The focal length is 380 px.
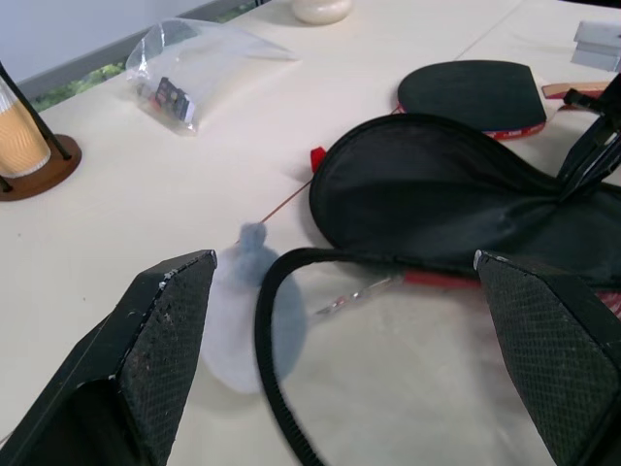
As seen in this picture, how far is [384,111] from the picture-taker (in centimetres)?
42.0

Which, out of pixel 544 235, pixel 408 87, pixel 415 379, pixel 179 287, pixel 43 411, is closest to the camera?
pixel 43 411

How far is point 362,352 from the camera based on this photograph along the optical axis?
0.24 metres

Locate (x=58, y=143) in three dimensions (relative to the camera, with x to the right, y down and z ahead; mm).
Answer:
(-262, -98, 392)

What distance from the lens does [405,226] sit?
29.2cm

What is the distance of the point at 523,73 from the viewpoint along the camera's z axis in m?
0.42

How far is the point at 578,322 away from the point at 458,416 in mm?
177

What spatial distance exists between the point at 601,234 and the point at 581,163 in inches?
2.21

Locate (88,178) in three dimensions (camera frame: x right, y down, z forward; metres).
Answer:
(-0.229, -0.061, 0.392)

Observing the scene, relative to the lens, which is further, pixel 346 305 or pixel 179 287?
pixel 346 305

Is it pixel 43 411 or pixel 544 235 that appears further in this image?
pixel 544 235

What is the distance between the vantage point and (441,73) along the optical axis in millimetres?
444

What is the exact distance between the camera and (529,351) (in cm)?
7.6

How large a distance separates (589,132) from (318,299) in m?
0.24

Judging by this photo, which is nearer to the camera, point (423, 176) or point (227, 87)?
point (423, 176)

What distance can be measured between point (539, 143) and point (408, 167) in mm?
137

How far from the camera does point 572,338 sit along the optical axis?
6.3cm

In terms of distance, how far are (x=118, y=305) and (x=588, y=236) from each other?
1.037 ft

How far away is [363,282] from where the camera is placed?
27.5 centimetres

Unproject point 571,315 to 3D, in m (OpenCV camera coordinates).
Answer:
(0.045, 0.013, 0.064)

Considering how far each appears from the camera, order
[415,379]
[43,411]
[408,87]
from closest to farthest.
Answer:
[43,411], [415,379], [408,87]

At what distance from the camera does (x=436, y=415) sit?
21.3 centimetres

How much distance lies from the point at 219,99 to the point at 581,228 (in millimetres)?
400
